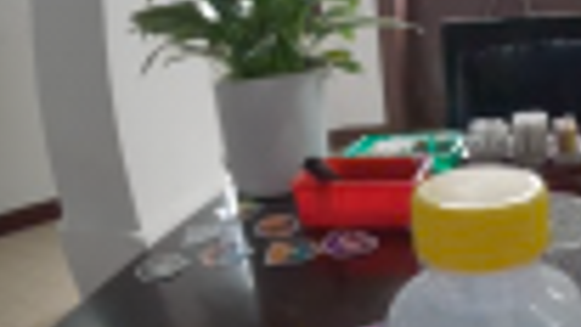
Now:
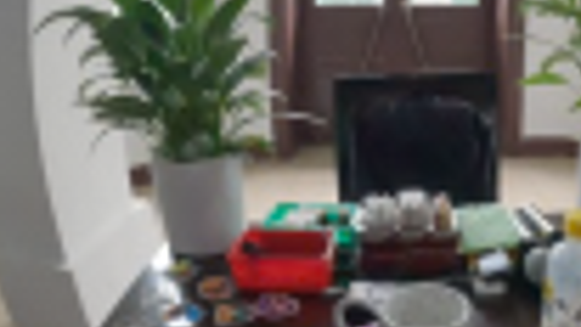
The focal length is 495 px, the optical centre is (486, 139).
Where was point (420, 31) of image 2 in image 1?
[534, 9]
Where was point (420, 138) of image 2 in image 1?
[538, 81]
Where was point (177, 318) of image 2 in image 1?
[219, 257]
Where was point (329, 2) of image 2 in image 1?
out of view
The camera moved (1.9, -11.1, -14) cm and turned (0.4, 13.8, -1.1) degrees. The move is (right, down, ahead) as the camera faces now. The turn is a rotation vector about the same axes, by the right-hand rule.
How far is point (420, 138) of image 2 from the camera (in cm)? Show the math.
In image 1: (538, 81)
Lens distortion: small
Corrected for the turn = (538, 81) rotated by (-0.4, -13.8, 1.1) degrees = (419, 84)
Shift in y = 84 − 138 = -54 px
Pixels from centre = 84 − 139 = -55 px
Depth = (focal length × move down − pixels from centre × move ahead) / shift = (495 × (-11.1) − (-55) × (-14)) / (-54) = (-5494.5 − 770) / (-54) = -6264.5 / (-54) = 116.0 cm
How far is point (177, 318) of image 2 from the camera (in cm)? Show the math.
In image 1: (219, 257)
Lens distortion: too large to triangulate
Depth ≈ 51.0 cm
